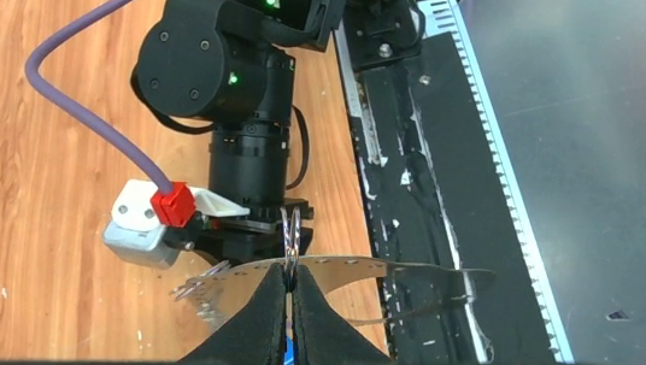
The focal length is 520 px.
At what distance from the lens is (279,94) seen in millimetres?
349

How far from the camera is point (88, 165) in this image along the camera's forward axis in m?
0.529

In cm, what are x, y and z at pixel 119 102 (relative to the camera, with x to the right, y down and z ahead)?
(-22.2, -8.7, 55.9)

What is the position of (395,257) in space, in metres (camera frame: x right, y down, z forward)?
(0.061, 0.064, 0.446)

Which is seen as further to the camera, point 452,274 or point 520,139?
point 520,139

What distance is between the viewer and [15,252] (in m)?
0.495

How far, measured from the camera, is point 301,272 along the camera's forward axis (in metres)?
0.136

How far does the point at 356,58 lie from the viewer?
0.537 m

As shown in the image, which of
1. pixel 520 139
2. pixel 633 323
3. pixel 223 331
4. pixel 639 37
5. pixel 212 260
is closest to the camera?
pixel 223 331

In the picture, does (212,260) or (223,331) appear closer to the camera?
(223,331)

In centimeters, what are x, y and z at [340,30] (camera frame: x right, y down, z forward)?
(1.8, -16.1, 56.5)

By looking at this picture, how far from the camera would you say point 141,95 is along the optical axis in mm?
301

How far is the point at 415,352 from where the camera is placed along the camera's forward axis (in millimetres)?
409

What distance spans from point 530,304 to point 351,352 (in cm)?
36.8

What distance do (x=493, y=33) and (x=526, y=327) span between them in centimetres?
29.0

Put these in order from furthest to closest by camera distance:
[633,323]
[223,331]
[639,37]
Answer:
[639,37]
[633,323]
[223,331]

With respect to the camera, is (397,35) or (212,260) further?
(397,35)

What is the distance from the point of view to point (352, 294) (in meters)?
0.436

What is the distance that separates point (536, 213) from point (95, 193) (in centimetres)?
41.5

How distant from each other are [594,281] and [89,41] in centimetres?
58.0

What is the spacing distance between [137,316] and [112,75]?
0.928 feet

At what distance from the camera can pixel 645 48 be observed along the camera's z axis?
0.502 m

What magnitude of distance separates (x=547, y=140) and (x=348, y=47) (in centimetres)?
21.3
